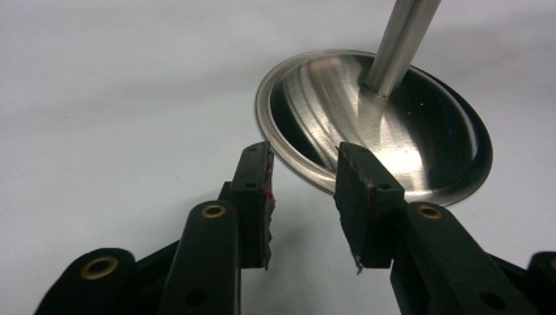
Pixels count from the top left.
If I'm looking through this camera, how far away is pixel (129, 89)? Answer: The camera sees pixel (129, 89) at a depth of 18.0cm.
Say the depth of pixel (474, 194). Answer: Looking through the camera, pixel (474, 194) is about 14.8cm away.
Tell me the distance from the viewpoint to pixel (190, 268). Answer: By my estimate, pixel (190, 268) is 5.4cm from the camera.
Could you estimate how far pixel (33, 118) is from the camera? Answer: The depth at pixel (33, 118) is 15.7cm.
